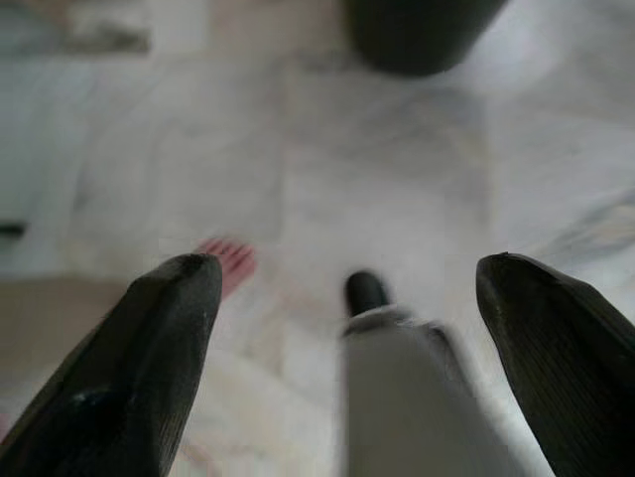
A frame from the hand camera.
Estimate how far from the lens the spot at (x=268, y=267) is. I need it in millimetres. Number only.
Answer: 637
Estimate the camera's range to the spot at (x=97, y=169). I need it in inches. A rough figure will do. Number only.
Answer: 31
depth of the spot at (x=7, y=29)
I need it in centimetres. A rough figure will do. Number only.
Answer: 82
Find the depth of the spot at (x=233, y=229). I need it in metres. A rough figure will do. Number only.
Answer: 0.66
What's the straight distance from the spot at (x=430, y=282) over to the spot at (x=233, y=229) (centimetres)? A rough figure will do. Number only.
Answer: 32
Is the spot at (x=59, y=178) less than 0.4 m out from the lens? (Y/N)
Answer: N
